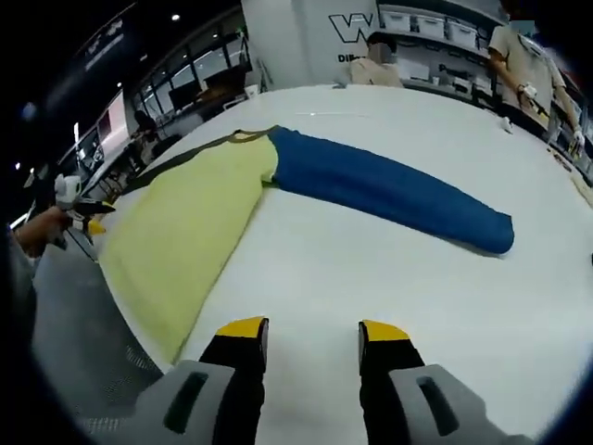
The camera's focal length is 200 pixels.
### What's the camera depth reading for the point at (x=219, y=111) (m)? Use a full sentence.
From the look of it, the point at (x=219, y=111) is 1.86 m from the camera.

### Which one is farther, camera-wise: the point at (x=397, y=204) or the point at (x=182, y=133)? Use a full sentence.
Measured from the camera, the farther of the point at (x=397, y=204) and the point at (x=182, y=133) is the point at (x=182, y=133).

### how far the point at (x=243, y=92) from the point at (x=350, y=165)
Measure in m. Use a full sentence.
Measured point to point, the point at (x=243, y=92) and the point at (x=350, y=165) are 2.55 m apart.

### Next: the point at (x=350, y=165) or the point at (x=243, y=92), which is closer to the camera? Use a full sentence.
Comparing the point at (x=350, y=165) with the point at (x=243, y=92), the nearer to the camera is the point at (x=350, y=165).

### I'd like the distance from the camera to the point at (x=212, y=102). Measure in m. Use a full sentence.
The photo places the point at (x=212, y=102) at a depth of 1.73 m.

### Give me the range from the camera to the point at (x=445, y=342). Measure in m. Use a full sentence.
Seen from the camera, the point at (x=445, y=342) lies at a depth of 0.10 m.

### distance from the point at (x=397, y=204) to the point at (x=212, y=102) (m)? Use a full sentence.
The segment joining the point at (x=397, y=204) and the point at (x=212, y=102) has a length of 2.44 m.

